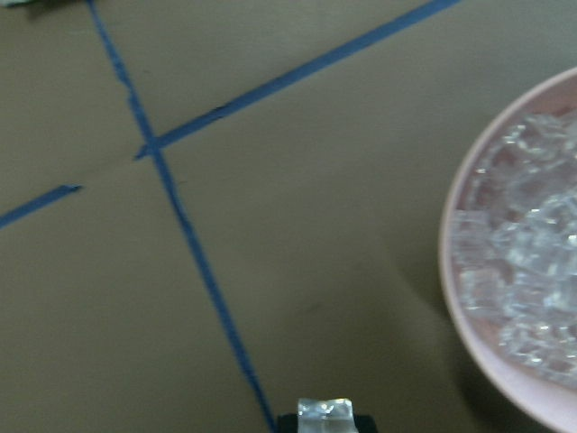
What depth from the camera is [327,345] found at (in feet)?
1.149

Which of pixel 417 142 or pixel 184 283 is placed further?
pixel 184 283

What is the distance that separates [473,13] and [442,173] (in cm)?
12.5

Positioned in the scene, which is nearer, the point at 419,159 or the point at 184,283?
the point at 419,159

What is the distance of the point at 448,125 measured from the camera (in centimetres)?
32.5

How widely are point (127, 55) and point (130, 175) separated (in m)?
0.113

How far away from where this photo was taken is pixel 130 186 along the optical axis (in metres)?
0.390

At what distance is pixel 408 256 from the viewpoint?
333 millimetres

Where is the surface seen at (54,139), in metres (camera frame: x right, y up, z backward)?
(-0.230, 0.074, -0.408)

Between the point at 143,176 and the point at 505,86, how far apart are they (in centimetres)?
31.3

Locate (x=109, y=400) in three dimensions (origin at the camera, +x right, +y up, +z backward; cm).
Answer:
(-16.9, -17.4, -39.0)

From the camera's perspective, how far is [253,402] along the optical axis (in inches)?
14.37

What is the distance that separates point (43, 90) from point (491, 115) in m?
0.411

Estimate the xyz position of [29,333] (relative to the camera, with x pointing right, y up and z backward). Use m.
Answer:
(-0.256, -0.116, -0.409)

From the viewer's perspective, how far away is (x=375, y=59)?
13.30 inches

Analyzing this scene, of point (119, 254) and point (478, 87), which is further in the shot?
point (119, 254)

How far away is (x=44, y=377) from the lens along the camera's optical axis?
0.405 m

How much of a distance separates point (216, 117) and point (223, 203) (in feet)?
0.250

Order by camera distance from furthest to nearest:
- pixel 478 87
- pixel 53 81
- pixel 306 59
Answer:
pixel 53 81, pixel 306 59, pixel 478 87

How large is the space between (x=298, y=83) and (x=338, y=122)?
4.8cm

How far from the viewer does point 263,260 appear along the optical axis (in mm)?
362

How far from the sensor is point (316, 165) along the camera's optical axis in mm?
350

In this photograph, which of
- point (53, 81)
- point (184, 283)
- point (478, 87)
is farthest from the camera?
point (53, 81)
